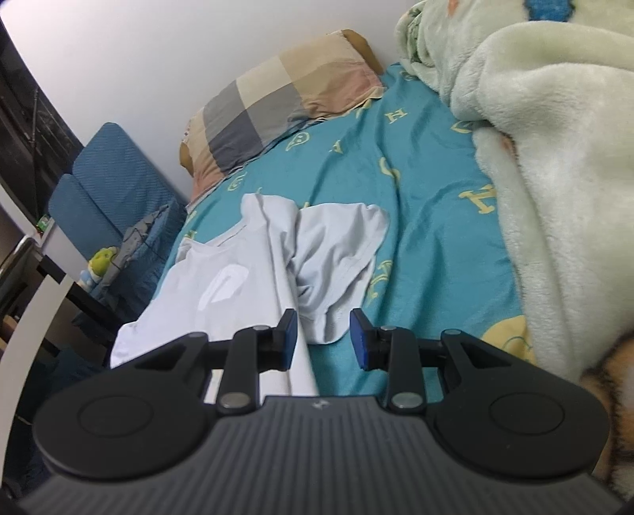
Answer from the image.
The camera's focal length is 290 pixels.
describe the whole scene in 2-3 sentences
A bed with a teal sheet printed with yellow letters sits against a plain pale wall, with a white shirt laid on it, a plaid pillow at the head and a fluffy pale blanket on the right. To the left there's a blue chair with some clothing and a small yellow and green item on it. The black gripper with blue on its fingertips is at the bottom of the view.
From where this photo was taken, how far away is the blue chair at pixel (x=115, y=190)? In cm, please.
115.1
From where this photo was taken, how far away is the white T-shirt at pixel (x=238, y=273)? In cm, please.
38.3
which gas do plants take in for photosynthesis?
Carbon dioxide.
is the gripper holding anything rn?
No, the jaws are open and there's nothing between them.
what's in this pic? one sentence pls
A black gripper is in front of a bed with a teal sheet, a white shirt lying on it, a checked pillow and a thick pale blanket.
